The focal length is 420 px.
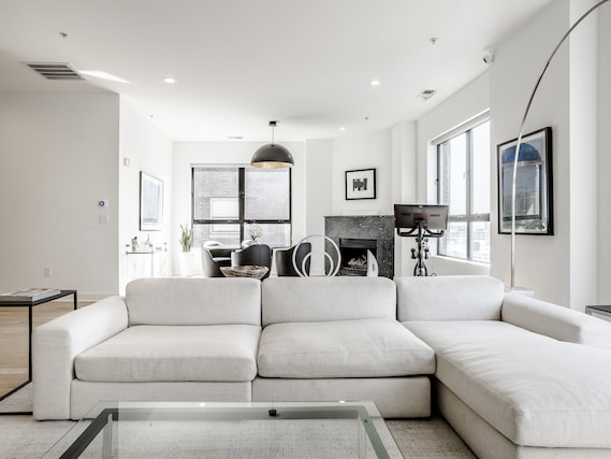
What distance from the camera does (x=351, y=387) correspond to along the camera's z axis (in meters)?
2.05

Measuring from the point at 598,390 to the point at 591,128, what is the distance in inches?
89.9

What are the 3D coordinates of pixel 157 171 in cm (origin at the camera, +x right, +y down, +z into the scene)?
(-257, -100, 720)

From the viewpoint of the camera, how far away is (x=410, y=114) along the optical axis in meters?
6.39

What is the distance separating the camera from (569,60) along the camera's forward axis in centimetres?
301

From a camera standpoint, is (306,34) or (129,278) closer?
(306,34)

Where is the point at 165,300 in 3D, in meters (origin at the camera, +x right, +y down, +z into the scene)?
(-0.87, 0.44, 2.60)

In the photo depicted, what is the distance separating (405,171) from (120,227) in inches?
173

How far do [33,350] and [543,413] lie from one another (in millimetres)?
2150

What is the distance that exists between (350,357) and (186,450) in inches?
37.8

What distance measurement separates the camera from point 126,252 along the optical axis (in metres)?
5.61

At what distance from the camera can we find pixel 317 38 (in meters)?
3.76

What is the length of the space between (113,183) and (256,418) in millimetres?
4817

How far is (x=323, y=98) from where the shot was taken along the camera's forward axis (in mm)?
5530

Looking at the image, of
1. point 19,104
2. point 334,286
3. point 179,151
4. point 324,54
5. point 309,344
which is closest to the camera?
point 309,344

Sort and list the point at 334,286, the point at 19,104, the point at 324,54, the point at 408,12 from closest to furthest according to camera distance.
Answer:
the point at 334,286 → the point at 408,12 → the point at 324,54 → the point at 19,104

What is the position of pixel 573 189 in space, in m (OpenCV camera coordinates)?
(1.93, -0.29, 3.02)

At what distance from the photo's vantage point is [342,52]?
160 inches

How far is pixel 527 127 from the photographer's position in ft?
11.6

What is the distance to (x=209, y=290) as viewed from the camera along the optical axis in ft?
8.65

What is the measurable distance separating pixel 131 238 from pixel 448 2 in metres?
4.85

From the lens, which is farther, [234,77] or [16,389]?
[234,77]

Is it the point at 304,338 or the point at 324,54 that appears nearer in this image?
the point at 304,338
